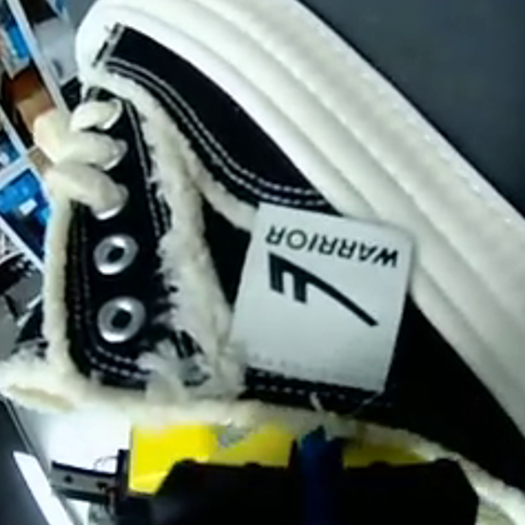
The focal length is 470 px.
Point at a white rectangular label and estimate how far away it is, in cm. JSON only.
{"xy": [320, 302], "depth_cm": 9.3}
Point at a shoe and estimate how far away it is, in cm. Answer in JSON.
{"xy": [227, 120], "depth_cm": 11.5}
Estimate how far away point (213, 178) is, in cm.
11.3
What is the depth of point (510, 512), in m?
0.083
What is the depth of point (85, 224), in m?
0.112
